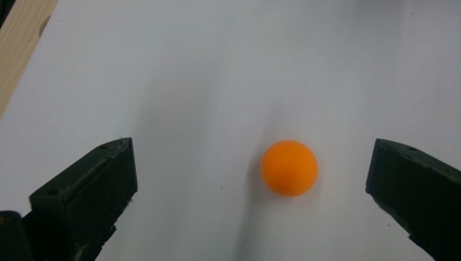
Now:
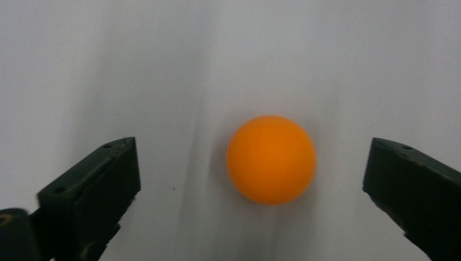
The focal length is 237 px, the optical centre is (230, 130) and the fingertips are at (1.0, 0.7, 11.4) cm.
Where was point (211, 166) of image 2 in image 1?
[248, 174]
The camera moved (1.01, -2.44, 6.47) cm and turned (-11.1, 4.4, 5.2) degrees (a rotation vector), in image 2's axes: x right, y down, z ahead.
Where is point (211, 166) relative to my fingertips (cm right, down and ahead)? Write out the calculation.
Match in image 1: (248, 174)
Lens distortion: small
With the camera's turn undone = (248, 174) rotated by (11.1, -4.4, -5.2) degrees = (231, 127)
Disparity in y = 127 − 166 = -39 px
Pixels from centre = 127 − 130 = -3 px
Depth = (focal length × move down − pixels from centre × move ahead) / disparity = (237 × (-2.44) − (-3) × 6.47) / (-39) = (-578.28 − (-19.41)) / (-39) = -558.87 / (-39) = 14.3 cm
Right of the camera = (x − centre x) × depth / focal length = (211 − 230) × 14.3 / 237 = -1.1 cm
Down from the camera = (y − centre y) × depth / focal length = (166 − 130) × 14.3 / 237 = 2.2 cm
Offset = (right, down, depth) − fingertips = (-1.1, 2.2, 14.3) − (1.0, 0.7, 11.4) = (-2.1, 1.5, 2.9) cm
Between the fingers? no
